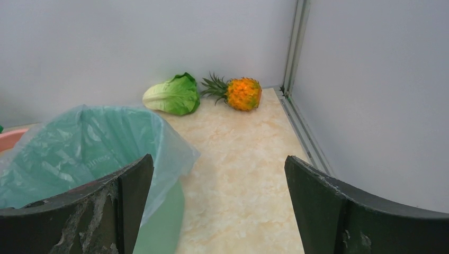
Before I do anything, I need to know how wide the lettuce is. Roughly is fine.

11 cm

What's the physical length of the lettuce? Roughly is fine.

17 cm

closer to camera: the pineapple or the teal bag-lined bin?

the teal bag-lined bin

